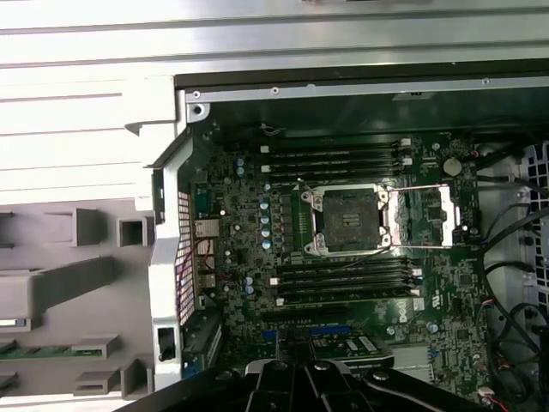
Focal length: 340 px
which nearer the spot at pixel x=480, y=103 vs the spot at pixel x=187, y=121 - the spot at pixel x=187, y=121
farther from viewpoint the spot at pixel x=48, y=124 vs the spot at pixel x=160, y=269 - the spot at pixel x=48, y=124
the spot at pixel x=357, y=188 range from camera - 36.4 centimetres
the spot at pixel x=352, y=76 depth from viewpoint - 21.5 centimetres
the spot at pixel x=171, y=366 depth (from camera) - 20.8 centimetres
3D distance between the spot at pixel x=187, y=121 and the spot at pixel x=160, y=269 - 9.4 centimetres
